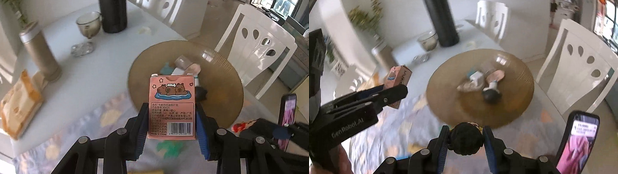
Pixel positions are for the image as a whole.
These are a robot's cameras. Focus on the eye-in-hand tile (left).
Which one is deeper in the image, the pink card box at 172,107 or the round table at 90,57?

round table

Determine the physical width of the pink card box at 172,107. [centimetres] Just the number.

3.9

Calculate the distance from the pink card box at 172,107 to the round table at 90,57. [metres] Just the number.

0.396

